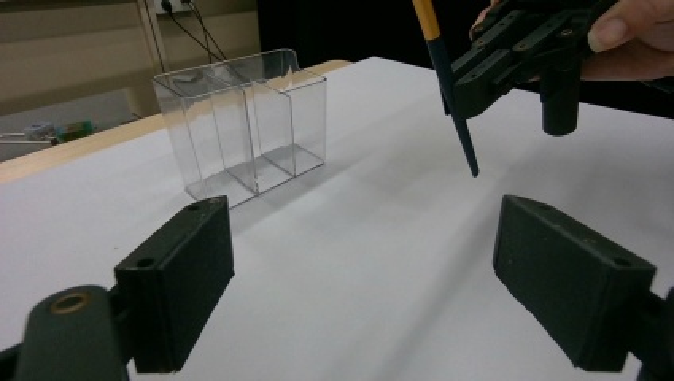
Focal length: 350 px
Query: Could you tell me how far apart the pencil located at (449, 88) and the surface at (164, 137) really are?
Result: roughly 32.8 centimetres
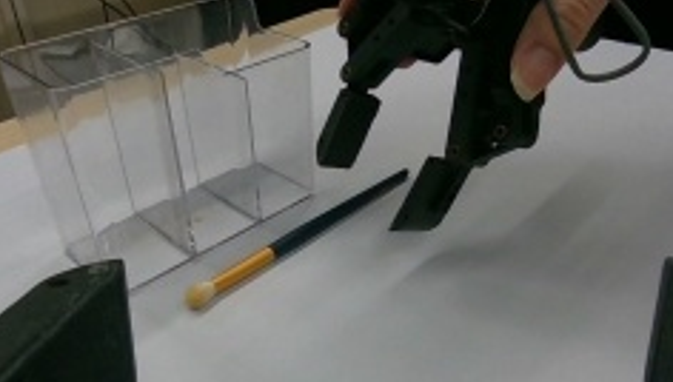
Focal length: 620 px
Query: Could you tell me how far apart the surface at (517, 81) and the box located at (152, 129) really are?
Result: roughly 14.6 centimetres
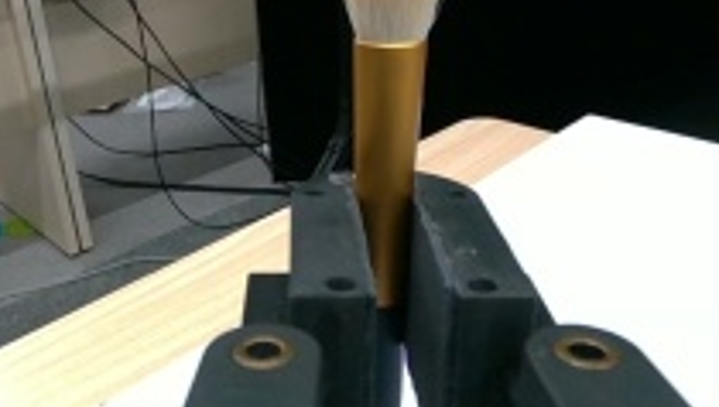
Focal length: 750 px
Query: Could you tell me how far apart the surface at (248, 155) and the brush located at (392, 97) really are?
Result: roughly 202.0 centimetres
